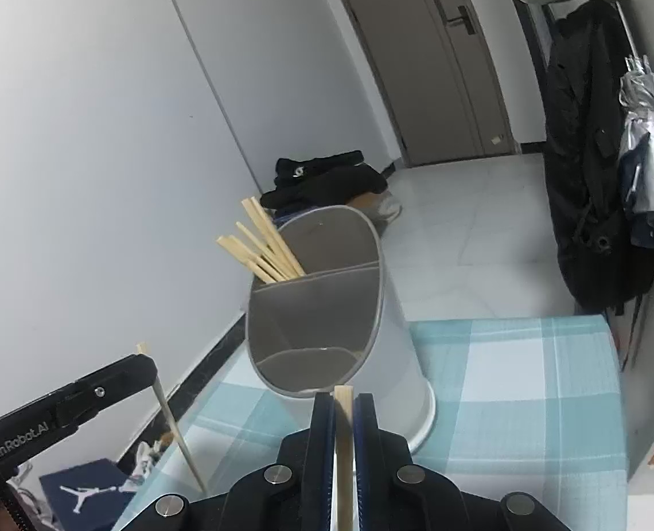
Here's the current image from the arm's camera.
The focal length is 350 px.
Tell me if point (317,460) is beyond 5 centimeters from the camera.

Yes.

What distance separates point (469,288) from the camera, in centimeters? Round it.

Point (469,288) lies at roughly 109 centimeters from the camera.

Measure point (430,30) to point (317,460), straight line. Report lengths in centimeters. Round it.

The distance from point (430,30) to point (317,460) is 260 centimeters.

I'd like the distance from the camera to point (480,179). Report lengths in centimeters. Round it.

The distance between the lens and point (480,179) is 192 centimeters.

